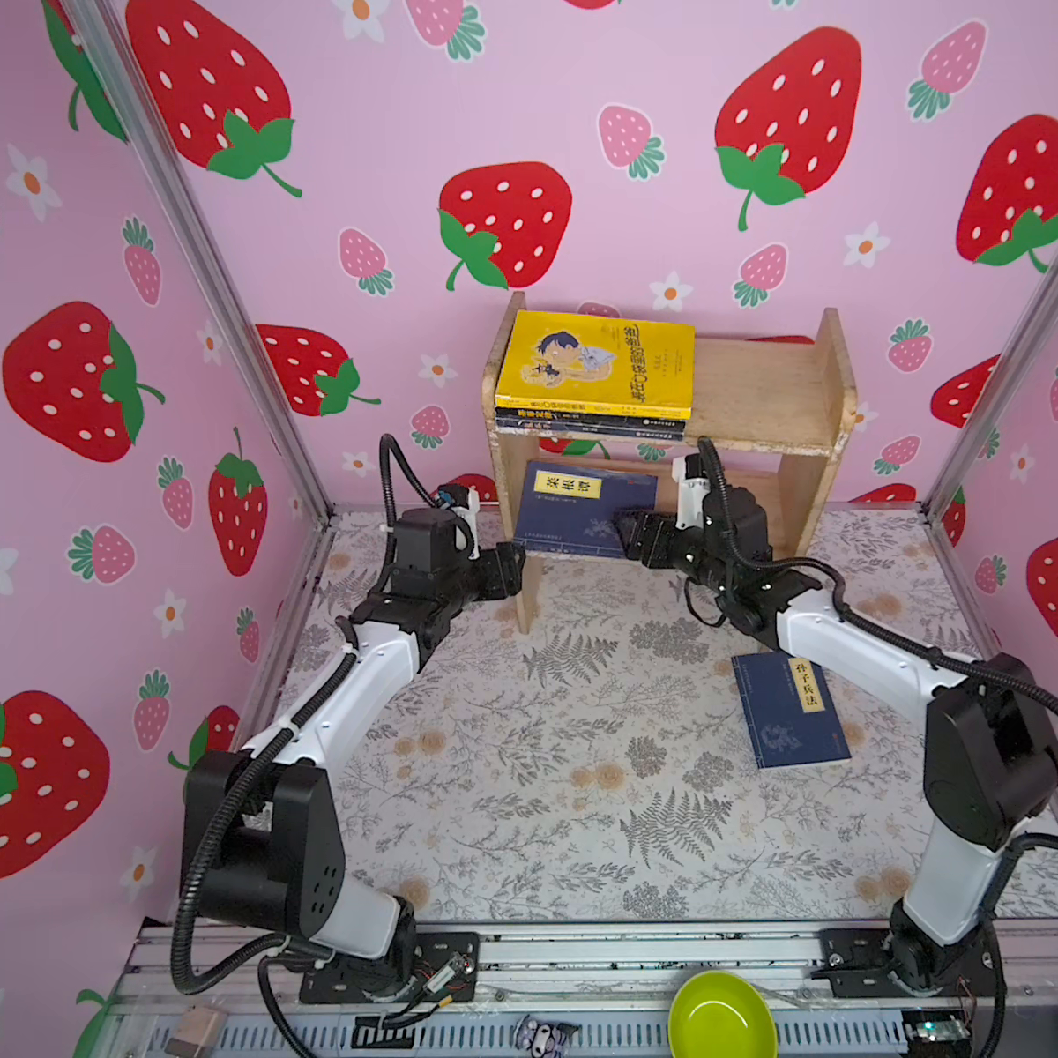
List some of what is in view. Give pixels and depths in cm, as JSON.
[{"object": "black book yellow title", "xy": [598, 425], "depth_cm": 70.8}, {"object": "yellow cartoon cover book", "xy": [577, 363], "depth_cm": 72.2}, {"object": "aluminium base rail", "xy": [830, 991], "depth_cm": 74.0}, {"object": "wooden two-tier shelf", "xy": [785, 398], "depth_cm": 75.2}]
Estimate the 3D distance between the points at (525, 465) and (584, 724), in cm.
38.8
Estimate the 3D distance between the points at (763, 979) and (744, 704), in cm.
35.5
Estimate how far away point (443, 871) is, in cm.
82.7
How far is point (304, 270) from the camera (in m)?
0.927
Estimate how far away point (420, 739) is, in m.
0.944
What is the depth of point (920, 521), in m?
1.241
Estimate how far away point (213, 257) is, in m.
0.883
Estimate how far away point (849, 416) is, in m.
0.677
